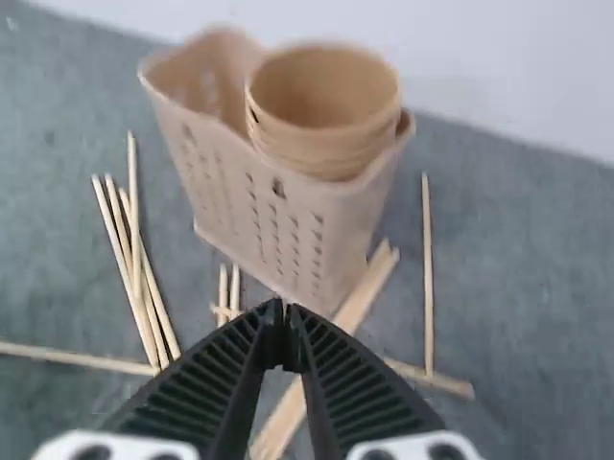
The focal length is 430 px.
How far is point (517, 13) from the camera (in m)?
0.387
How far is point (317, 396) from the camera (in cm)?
9.2
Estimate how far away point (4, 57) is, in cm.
47.6
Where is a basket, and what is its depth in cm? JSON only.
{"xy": [297, 230], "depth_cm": 25.7}
